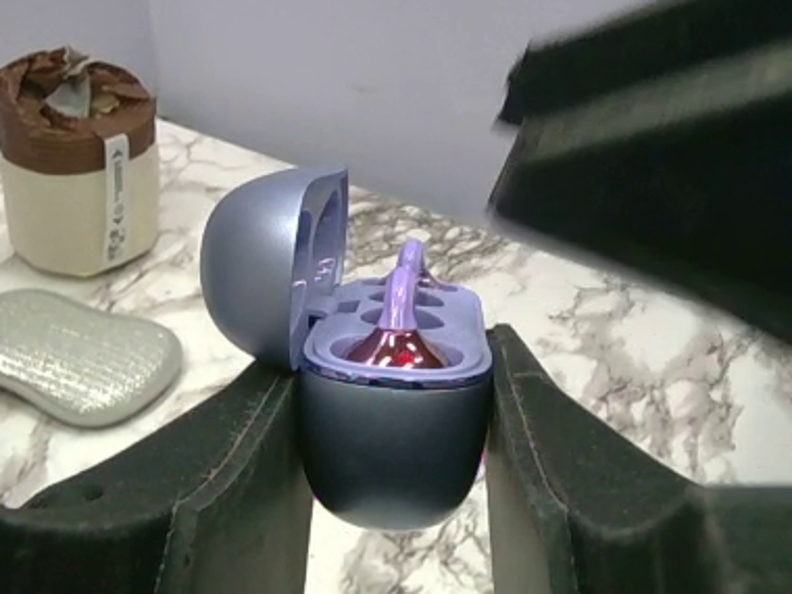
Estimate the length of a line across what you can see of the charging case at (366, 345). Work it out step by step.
True size: about 5.3 cm
Edges: (267, 175), (458, 502)
Apparent size = sqrt((458 - 267)^2 + (502 - 175)^2) = 379 px
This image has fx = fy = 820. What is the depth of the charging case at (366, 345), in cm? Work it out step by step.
Depth = focal length * true size / apparent size = 820 * 5.3 / 379 = 11.5 cm
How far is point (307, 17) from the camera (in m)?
0.78
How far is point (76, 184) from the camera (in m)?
0.55
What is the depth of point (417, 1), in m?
0.72
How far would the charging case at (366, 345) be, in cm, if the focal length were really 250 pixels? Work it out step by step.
Depth = focal length * true size / apparent size = 250 * 5.3 / 379 = 3.5 cm
